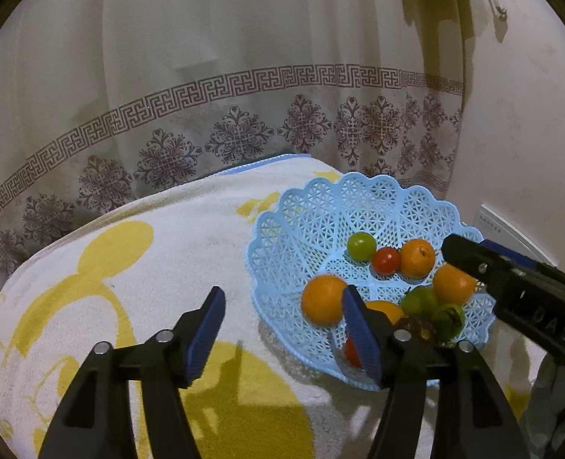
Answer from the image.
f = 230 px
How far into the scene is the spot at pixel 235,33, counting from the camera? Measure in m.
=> Its depth is about 0.314m.
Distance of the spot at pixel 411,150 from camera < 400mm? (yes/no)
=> no
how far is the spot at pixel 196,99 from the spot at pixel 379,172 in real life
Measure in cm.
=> My estimate is 46.2cm.
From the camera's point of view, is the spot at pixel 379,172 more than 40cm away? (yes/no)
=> yes
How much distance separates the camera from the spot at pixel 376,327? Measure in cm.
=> Maybe 8.1cm.
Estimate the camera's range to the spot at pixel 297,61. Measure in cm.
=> About 39.4cm.
